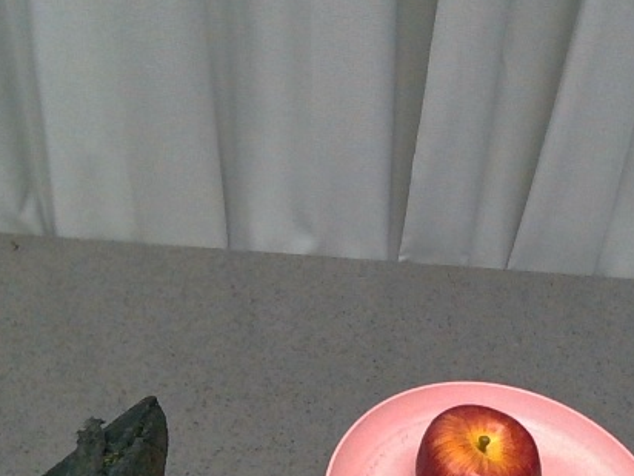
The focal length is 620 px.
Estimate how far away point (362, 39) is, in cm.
58.9
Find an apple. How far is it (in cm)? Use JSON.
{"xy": [477, 464], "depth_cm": 36.4}
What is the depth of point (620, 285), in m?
0.706
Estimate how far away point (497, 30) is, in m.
0.576
